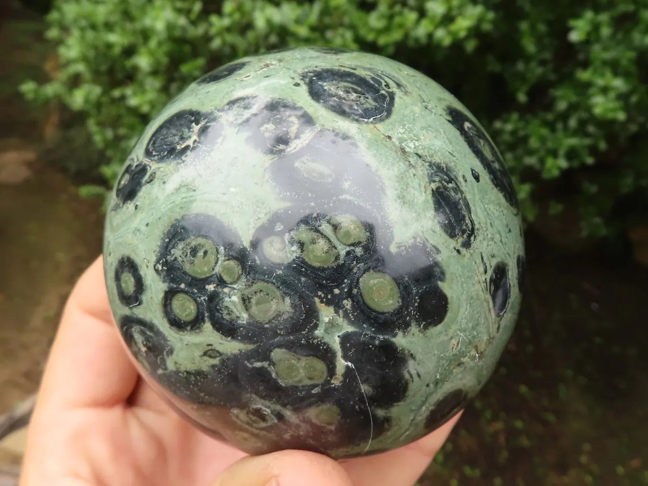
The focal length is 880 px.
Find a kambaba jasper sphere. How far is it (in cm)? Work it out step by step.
Location: (314, 252)
Edges: (110, 207), (518, 297)
Size in pixels = √((518 − 110)² + (297 − 207)²) = 418 px
Physical size ≈ 8.9 cm
Distance from the camera = focal length × physical size ÷ size in pixels = 880 × 8.9 ÷ 418 = 18.7 cm
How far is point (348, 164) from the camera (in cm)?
18.2
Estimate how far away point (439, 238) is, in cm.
18.4
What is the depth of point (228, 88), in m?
0.20
